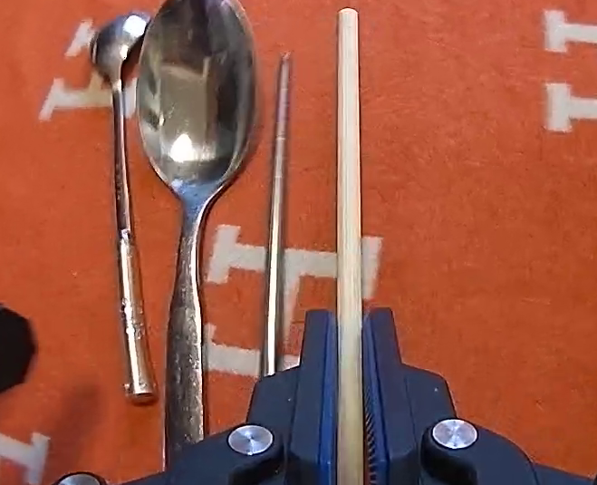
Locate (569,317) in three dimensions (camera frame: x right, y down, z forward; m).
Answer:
(0.065, 0.019, 0.124)

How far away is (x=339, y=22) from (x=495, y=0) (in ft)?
0.168

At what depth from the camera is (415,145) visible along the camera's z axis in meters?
0.147

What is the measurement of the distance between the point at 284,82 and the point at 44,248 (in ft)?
0.306

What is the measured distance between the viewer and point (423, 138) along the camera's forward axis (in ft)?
0.483

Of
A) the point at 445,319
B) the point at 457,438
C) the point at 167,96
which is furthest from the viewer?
the point at 167,96

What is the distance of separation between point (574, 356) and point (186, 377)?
0.318ft

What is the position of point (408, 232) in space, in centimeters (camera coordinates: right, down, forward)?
(2.8, -0.2, 14.0)

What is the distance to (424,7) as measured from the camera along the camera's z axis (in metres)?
0.161

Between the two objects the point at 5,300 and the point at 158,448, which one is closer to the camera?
the point at 158,448

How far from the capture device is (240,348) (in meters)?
0.142

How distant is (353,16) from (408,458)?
4.87 inches

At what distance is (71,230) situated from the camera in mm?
167

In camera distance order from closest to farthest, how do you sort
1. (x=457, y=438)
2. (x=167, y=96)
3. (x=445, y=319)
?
(x=457, y=438), (x=445, y=319), (x=167, y=96)

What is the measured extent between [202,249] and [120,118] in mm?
56

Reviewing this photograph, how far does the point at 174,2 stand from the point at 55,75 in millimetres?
67

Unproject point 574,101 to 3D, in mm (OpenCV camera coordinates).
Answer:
(77, -38, 139)

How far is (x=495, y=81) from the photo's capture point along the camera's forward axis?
0.147 metres

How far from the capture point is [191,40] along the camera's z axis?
0.151 meters

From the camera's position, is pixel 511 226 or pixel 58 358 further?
pixel 58 358

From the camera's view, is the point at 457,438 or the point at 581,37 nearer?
the point at 457,438

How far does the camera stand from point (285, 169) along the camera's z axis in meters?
0.154

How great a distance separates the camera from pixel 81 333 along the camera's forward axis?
6.12 inches
